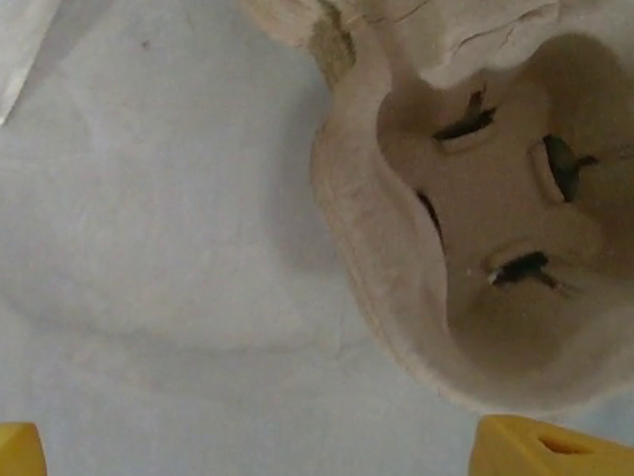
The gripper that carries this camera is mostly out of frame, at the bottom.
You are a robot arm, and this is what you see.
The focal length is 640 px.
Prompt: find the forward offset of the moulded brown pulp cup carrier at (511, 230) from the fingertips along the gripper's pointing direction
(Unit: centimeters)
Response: approximately 10.8 cm

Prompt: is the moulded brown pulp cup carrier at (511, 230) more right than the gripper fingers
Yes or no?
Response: yes

